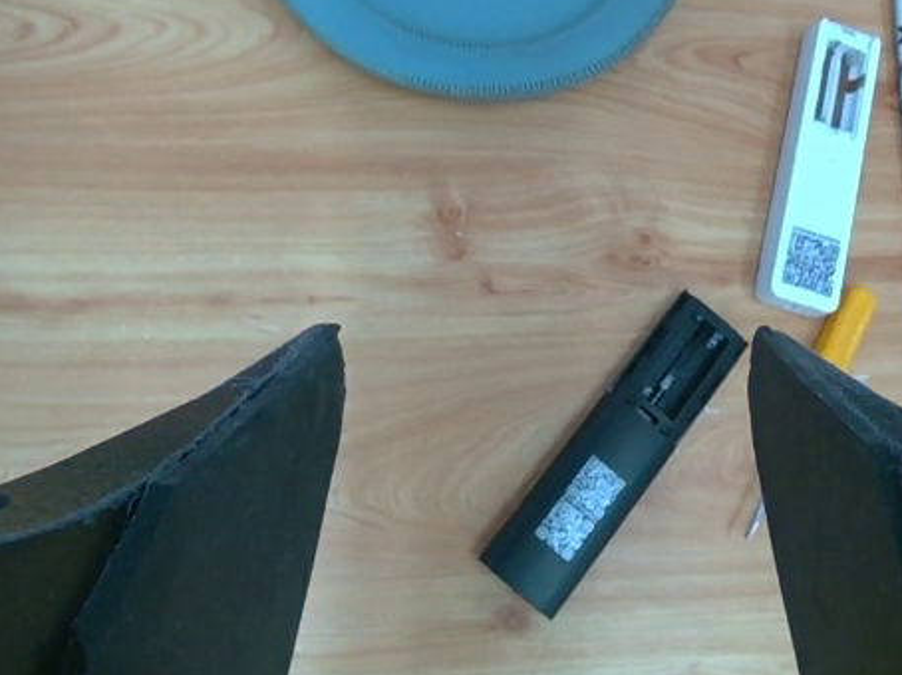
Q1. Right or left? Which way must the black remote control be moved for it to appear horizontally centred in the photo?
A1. left

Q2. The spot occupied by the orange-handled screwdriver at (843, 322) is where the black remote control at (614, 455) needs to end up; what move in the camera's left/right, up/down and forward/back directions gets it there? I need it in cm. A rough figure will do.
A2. 11 centimeters to the right, 5 centimeters up, 4 centimeters forward

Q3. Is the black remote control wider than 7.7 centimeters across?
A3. no

